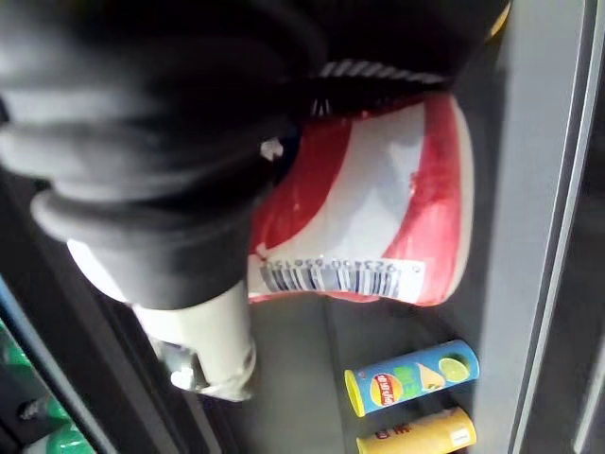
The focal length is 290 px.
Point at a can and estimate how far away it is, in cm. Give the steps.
Position in the image: (406, 377)
Opposite edges: (348, 395), (476, 359)
Size in the image = √((476 − 348)² + (395 − 359)²) = 133 px
True size ≈ 21.7 cm
Depth = focal length × true size / size in the image = 290 × 21.7 / 133 = 47.3 cm
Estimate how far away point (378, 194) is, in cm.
7.6
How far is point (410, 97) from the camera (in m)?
0.079
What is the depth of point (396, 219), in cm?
7.5
